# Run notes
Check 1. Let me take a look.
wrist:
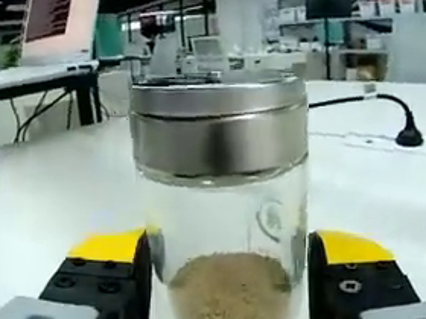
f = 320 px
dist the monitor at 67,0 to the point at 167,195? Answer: 24.6 inches or so.
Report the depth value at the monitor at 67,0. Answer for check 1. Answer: It's about 21.3 inches away.
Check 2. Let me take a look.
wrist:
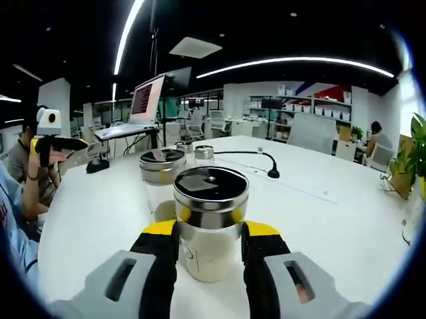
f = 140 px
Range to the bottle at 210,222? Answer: It's 3.2 inches away.
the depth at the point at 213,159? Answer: The depth is 13.1 inches.
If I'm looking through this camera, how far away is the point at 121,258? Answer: The camera is 1.8 inches from the point at 121,258.
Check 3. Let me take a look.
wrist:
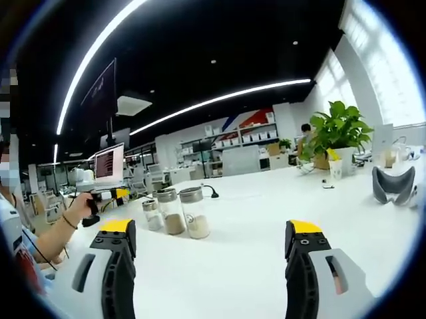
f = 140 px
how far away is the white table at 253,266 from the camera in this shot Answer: About 6.9 inches from the camera.
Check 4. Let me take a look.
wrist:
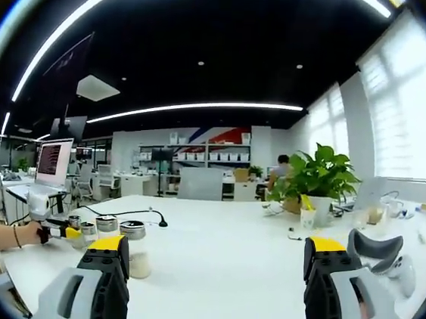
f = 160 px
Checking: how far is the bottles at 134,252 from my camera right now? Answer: Roughly 9.8 inches.
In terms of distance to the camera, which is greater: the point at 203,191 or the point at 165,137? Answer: the point at 165,137
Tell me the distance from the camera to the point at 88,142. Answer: Looks like 198.1 inches.
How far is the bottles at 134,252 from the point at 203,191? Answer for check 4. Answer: ~51.5 inches
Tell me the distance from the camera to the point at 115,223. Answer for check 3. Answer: Looks like 3.5 inches.
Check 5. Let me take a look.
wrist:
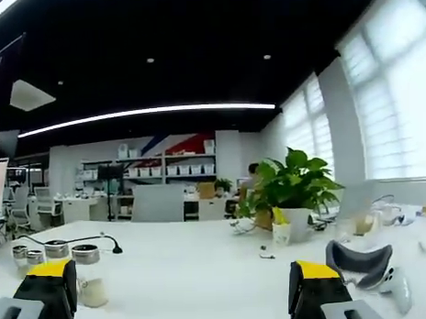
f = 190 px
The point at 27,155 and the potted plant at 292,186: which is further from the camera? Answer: The farther one is the point at 27,155.
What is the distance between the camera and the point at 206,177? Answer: Its depth is about 211.4 inches.
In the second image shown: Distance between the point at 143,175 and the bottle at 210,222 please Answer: I'd say 3.8 inches.
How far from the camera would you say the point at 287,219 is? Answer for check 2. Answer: It's roughly 8.3 inches from the lens.
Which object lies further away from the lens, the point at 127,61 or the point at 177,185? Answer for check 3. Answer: the point at 127,61
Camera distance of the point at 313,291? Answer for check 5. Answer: Depth: 2.7 inches.
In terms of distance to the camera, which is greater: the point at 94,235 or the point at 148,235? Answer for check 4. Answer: The point at 148,235 lies farther out.
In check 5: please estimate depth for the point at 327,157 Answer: Depth: 105.9 inches.
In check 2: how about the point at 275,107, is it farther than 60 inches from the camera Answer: Yes
